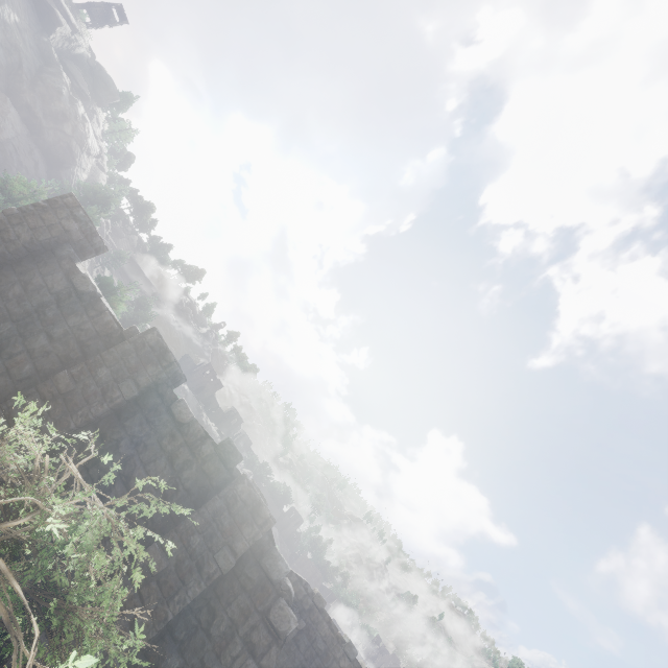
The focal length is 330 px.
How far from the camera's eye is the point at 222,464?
7879mm

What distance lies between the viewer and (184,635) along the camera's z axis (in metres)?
6.52

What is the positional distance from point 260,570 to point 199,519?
1.75 metres

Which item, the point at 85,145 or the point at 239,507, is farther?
the point at 85,145

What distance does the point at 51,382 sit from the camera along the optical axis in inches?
291

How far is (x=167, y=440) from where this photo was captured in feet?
25.6

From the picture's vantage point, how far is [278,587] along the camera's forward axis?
23.6ft

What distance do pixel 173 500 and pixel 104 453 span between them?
186 centimetres

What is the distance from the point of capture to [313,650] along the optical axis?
14234 millimetres

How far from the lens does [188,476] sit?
7.62 m

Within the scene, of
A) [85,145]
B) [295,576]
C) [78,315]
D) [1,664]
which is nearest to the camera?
[1,664]

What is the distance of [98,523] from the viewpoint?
211 centimetres

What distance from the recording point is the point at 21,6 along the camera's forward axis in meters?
44.6

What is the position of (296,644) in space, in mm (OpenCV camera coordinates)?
(-1574, 13190, 14188)

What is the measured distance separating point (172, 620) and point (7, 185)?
32.4m

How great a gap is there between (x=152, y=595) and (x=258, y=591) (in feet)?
6.68

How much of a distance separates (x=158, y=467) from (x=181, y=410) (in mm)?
1298

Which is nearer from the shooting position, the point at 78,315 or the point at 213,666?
the point at 213,666

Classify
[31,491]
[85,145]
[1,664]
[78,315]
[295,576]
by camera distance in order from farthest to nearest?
[85,145]
[295,576]
[78,315]
[1,664]
[31,491]

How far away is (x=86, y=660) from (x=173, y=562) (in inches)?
251

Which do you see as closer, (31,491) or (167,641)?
(31,491)

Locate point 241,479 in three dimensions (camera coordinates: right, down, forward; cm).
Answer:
(-207, 327, 750)

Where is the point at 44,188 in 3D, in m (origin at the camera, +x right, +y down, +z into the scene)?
(-22.36, -11.24, 25.78)
